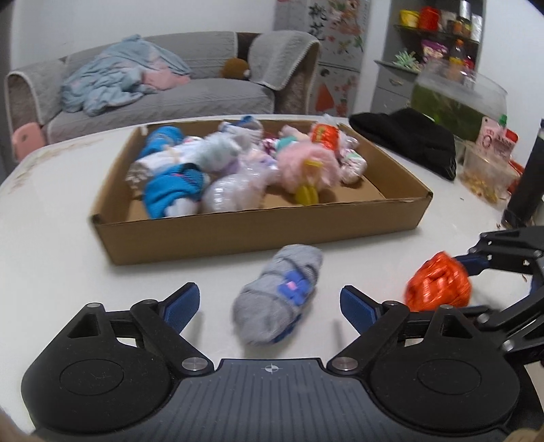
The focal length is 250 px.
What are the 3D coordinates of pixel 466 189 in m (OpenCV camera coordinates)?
(0.398, -0.083, 0.398)

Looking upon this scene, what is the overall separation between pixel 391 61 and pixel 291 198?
159.4cm

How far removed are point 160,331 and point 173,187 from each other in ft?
0.475

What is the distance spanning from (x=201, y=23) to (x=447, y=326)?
1967mm

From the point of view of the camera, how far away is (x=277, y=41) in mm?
1056

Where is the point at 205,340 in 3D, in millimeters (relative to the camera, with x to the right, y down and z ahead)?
(-43, 72, 151)

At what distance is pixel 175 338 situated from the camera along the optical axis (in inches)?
2.82

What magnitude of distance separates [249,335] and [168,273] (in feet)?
0.319

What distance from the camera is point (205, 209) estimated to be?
0.208 m

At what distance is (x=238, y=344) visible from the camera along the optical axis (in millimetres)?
152

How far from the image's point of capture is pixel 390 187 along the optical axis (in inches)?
11.64

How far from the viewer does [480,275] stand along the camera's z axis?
0.217m

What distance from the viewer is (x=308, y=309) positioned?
0.177 meters

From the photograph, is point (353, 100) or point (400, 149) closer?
point (400, 149)

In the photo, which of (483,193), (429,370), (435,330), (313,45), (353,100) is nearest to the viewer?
(429,370)

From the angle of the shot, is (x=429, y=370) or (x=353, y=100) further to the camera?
(x=353, y=100)

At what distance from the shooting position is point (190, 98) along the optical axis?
1.052 metres

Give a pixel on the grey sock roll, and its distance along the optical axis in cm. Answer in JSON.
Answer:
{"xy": [278, 299], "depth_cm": 13.5}
